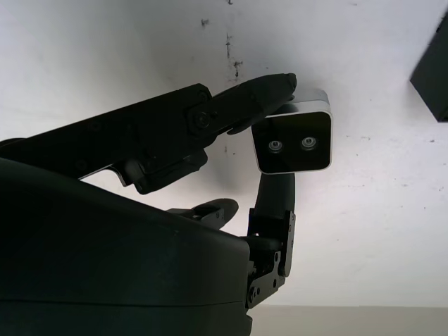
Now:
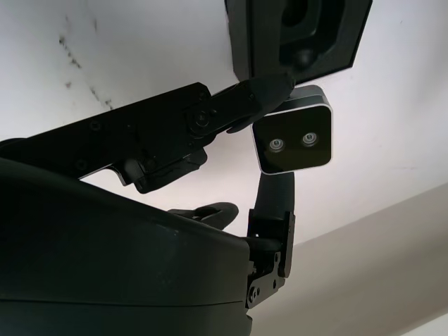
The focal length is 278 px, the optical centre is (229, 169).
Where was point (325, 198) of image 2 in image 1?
[403, 270]
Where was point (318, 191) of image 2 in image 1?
[402, 260]
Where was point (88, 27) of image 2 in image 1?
out of view
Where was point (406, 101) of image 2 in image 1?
out of view
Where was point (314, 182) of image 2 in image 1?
[405, 249]
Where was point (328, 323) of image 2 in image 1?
out of view
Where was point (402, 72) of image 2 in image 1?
out of view
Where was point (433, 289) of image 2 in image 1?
out of view
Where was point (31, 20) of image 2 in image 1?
out of view
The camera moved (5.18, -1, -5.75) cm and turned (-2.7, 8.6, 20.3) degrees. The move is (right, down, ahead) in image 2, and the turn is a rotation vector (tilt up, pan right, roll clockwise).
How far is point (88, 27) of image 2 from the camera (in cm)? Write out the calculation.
Match in image 1: out of view, so can't triangulate
Estimated depth ≈ 16.8 cm
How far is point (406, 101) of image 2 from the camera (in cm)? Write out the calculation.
Match in image 1: out of view, so can't triangulate
Estimated depth ≈ 34.8 cm
